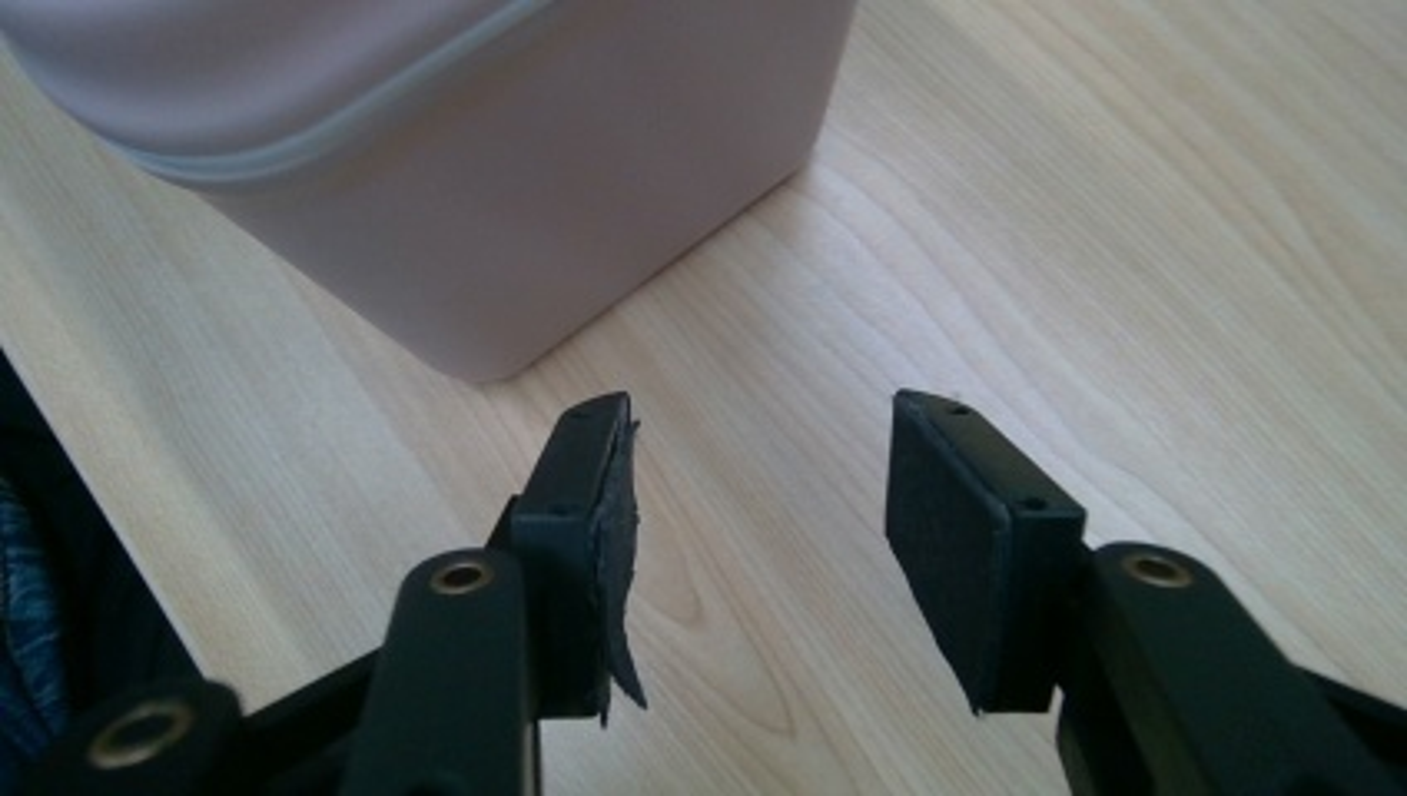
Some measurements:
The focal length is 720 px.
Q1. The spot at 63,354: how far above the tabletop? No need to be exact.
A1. It's 0 in up.

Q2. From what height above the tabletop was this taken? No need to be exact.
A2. It's 8 in up.

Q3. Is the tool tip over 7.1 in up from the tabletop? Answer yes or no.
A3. No

